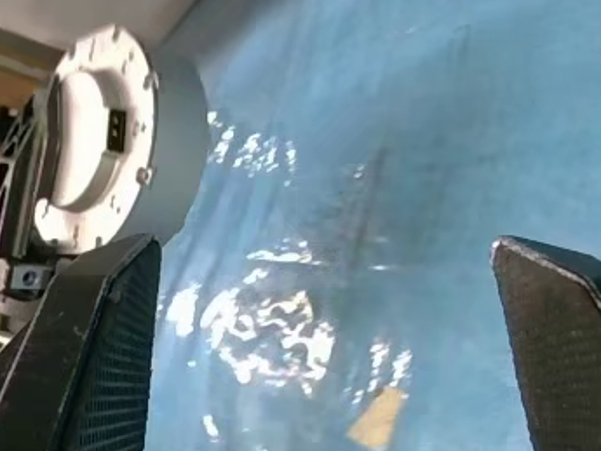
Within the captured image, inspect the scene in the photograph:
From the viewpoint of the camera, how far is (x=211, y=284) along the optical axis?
463 mm

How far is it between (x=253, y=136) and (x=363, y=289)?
0.673ft

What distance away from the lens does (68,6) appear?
868 millimetres

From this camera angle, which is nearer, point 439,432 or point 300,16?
point 439,432

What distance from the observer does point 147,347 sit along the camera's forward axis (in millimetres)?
92

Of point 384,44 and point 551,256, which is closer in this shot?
point 551,256

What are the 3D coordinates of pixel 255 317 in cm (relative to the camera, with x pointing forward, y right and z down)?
(39.0, -2.6, 5.2)

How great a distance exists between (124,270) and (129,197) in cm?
13.0

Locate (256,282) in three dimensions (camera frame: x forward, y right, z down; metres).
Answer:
(0.401, -0.026, 0.033)

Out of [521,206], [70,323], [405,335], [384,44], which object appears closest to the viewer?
[70,323]

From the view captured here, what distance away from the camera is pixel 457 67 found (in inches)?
11.46

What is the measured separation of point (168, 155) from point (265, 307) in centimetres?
18.5

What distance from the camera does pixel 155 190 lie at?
8.25 inches

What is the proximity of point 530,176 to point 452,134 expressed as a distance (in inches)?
2.01

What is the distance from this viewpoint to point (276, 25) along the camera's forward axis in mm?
506

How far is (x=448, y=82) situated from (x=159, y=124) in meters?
0.14

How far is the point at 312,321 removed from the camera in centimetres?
33.5

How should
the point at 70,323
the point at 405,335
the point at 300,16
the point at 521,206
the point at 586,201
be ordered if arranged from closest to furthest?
the point at 70,323 < the point at 586,201 < the point at 521,206 < the point at 405,335 < the point at 300,16

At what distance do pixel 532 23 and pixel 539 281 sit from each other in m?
0.19

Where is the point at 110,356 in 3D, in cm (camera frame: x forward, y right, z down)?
(7.4, -2.1, 1.4)

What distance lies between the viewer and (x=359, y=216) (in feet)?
1.06

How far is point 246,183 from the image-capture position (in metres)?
0.46

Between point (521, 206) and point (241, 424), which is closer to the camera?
point (521, 206)
